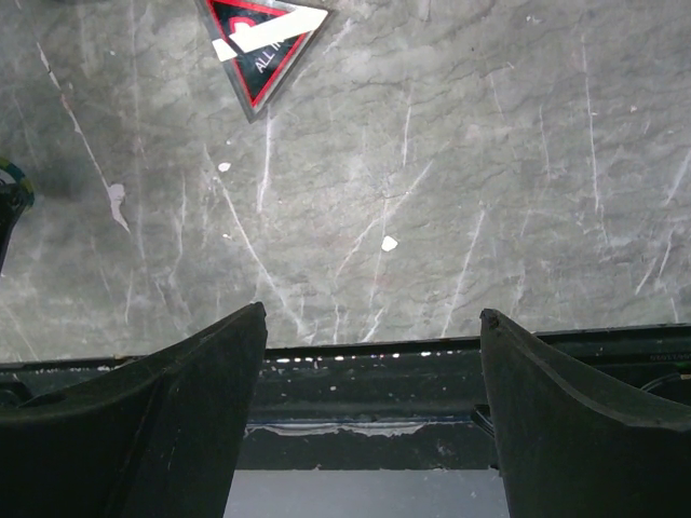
Taking point (612, 38) as the closer one, how much farther is the red token @ (261, 43)? Answer: 1.3 inches.
How far from the camera would you say point (4, 127) is? Answer: 12.0 inches.
Compute the depth of point (325, 174) in camera coordinates. Answer: 10.5 inches.
Which of point (527, 357) and point (610, 148) is the camera farther from? Answer: Point (610, 148).
Between point (407, 493) and point (243, 181), which is at greater depth? Answer: Point (407, 493).
Please determine how far apart point (243, 181) and the red token @ (261, 43) are. Answer: 3.1 inches.
Say how far point (407, 493) is from point (325, 174). Answer: 10.8 inches.
